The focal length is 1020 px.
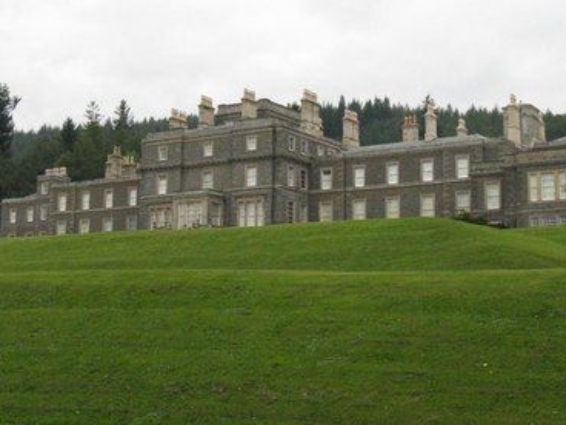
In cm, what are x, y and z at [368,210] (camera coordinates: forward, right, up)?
(7906, 662, 18)

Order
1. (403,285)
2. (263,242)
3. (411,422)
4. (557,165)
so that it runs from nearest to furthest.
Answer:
(411,422) < (403,285) < (263,242) < (557,165)

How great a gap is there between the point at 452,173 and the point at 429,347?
52814 millimetres

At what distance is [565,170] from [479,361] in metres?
49.0

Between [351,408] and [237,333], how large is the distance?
612 centimetres

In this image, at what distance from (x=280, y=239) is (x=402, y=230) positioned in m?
5.75

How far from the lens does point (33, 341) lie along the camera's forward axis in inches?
1115

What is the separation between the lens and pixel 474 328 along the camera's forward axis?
80.9 feet

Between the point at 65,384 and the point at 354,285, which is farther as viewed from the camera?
the point at 354,285

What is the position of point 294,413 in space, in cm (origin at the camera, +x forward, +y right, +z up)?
(2109, 24, -414)

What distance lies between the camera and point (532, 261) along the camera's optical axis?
36.8m

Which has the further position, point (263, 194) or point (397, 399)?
point (263, 194)

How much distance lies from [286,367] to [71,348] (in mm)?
6680

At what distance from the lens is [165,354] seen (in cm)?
2548

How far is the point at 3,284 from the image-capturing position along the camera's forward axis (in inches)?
1379

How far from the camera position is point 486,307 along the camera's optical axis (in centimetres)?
2617

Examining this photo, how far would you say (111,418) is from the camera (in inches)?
873

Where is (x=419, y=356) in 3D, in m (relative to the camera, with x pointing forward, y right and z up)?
(23.38, 3.12, -3.30)

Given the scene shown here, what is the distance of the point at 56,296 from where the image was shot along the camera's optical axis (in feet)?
107

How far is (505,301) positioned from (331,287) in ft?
18.3

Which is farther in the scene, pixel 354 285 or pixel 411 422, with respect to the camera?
pixel 354 285

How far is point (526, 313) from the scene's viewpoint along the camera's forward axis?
25.4 meters

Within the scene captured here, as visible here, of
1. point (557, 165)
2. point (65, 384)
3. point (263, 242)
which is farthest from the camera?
point (557, 165)
